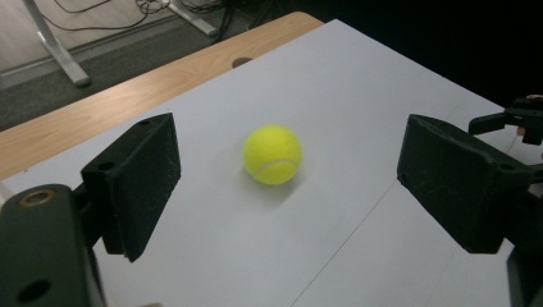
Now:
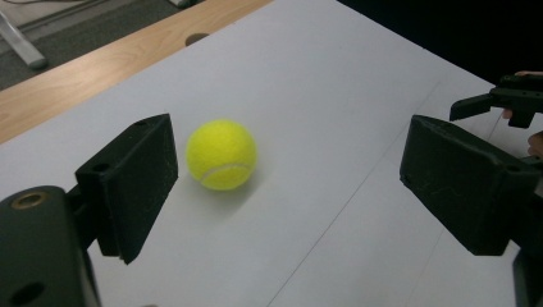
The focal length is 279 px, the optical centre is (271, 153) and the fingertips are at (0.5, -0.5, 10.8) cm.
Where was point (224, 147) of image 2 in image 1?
[278, 145]
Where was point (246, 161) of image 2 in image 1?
[295, 159]
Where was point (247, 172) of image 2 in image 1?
[295, 168]
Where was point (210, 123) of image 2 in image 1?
[265, 127]
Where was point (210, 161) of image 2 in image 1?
[267, 157]
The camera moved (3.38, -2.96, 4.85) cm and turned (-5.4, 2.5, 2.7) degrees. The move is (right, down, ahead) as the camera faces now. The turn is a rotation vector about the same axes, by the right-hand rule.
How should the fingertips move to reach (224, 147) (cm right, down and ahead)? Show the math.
Same point in image 1: (278, 145)
Lens distortion: small
With the camera's turn undone = (278, 145) rotated by (5.4, -2.5, -2.7) degrees = (265, 119)
Parallax in x = 265 - 224 = 41 px
Pixels from centre = 265 - 271 = -6 px
Depth = (focal length * move right - pixels from centre * move ahead) / parallax = (279 * 3.38 - (-6) * 4.85) / 41 = (943.02 - (-29.1)) / 41 = 972.12 / 41 = 23.7 cm
Right of the camera = (x - centre x) * depth / focal length = (224 - 271) * 23.7 / 279 = -4.0 cm
Down from the camera = (y - centre y) * depth / focal length = (147 - 153) * 23.7 / 279 = -0.5 cm
Offset = (right, down, depth) - fingertips = (-4.0, -0.5, 23.7) - (0.5, -0.5, 10.8) = (-4.5, 0.0, 12.9) cm
Would closing now pinch that exact spot? no
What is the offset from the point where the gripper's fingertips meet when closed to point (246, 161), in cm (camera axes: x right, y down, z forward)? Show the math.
Same point in image 1: (295, 159)
Lens distortion: small
With the camera's turn undone = (295, 159) rotated by (5.4, -2.5, -2.7) degrees = (282, 132)
Parallax in x = 282 - 246 = 36 px
Pixels from centre = 282 - 271 = 11 px
Depth = (focal length * move right - pixels from centre * move ahead) / parallax = (279 * 3.38 - 11 * 4.85) / 36 = (943.02 - 53.35) / 36 = 889.67 / 36 = 24.7 cm
Right of the camera = (x - centre x) * depth / focal length = (246 - 271) * 24.7 / 279 = -2.2 cm
Down from the camera = (y - centre y) * depth / focal length = (161 - 153) * 24.7 / 279 = 0.7 cm
Offset = (right, down, depth) - fingertips = (-2.2, 0.7, 24.7) - (0.5, -0.5, 10.8) = (-2.7, 1.2, 13.9) cm
Would closing now pinch that exact spot? no
